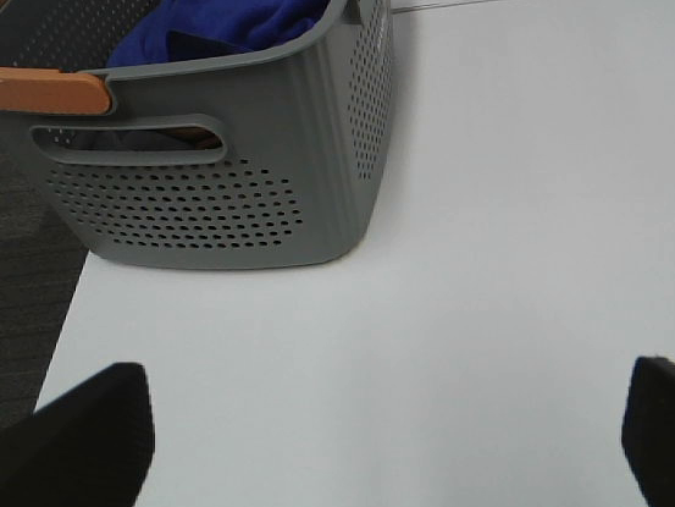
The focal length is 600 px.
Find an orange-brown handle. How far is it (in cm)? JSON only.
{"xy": [55, 91], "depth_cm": 32.2}
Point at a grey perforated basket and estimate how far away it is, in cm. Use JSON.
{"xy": [243, 199], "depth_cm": 39.7}
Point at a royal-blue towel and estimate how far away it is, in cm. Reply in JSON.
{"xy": [238, 14], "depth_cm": 55.3}
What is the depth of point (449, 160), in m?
0.53
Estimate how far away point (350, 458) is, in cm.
36.5
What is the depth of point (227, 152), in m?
0.36
